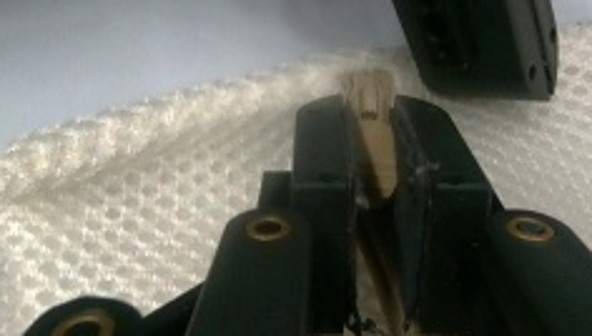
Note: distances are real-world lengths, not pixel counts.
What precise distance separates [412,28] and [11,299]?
0.094 meters

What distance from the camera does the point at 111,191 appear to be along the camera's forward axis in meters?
0.118

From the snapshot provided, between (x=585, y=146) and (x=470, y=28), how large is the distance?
0.138 ft

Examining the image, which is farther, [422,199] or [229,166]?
[229,166]

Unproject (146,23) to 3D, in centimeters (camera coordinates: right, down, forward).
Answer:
(-3.8, -3.7, 13.7)

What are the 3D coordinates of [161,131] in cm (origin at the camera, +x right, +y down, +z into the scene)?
(-2.9, -0.8, 11.9)

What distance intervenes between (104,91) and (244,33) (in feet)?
0.120

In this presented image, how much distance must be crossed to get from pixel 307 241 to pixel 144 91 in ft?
0.254

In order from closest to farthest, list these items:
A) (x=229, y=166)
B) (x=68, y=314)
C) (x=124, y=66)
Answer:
(x=68, y=314), (x=229, y=166), (x=124, y=66)

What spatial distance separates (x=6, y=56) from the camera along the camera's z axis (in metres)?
0.135

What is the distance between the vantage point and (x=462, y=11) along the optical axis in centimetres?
9.6

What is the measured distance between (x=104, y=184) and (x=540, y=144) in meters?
0.096

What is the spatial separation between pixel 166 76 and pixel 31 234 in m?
0.046

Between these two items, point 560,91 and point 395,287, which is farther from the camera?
point 560,91

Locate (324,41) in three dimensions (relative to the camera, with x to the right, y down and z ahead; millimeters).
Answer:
(7, -31, 133)

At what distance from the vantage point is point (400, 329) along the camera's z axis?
0.292 ft

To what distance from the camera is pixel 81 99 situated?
130mm

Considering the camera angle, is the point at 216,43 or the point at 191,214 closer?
the point at 191,214

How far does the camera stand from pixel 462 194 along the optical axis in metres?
0.070

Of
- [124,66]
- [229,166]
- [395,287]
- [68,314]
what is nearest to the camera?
[68,314]

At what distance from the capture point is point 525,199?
0.107m

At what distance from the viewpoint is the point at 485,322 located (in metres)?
0.071

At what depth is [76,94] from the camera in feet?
0.428
